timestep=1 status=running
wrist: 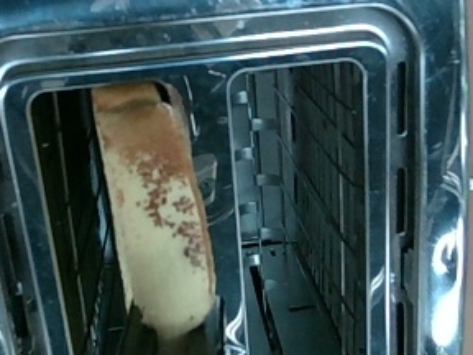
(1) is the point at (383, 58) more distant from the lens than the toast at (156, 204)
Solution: yes
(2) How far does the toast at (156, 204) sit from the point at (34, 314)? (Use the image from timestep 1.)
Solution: Roughly 7.0 centimeters.
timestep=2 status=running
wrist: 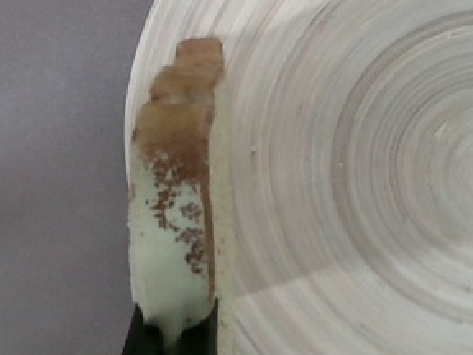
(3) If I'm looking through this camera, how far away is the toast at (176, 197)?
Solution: I'd say 13.7 centimeters.
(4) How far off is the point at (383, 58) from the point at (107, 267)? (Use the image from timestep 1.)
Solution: 12.6 centimeters or so.
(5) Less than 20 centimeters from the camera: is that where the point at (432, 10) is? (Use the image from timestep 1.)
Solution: yes
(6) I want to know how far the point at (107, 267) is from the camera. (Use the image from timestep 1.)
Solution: The depth is 23.5 centimeters.
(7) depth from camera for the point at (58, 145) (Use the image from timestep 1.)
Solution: 18.3 centimeters, roughly.
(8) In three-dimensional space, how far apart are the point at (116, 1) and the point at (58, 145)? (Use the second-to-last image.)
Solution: roughly 5.0 centimeters
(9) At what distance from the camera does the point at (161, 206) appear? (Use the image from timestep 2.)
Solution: About 13.8 centimeters.
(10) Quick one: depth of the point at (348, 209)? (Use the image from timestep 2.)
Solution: It's 28.3 centimeters away.
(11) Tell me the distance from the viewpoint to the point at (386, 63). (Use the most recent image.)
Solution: Around 25.5 centimeters.
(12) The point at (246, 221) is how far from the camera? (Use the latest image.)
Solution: About 28.9 centimeters from the camera.
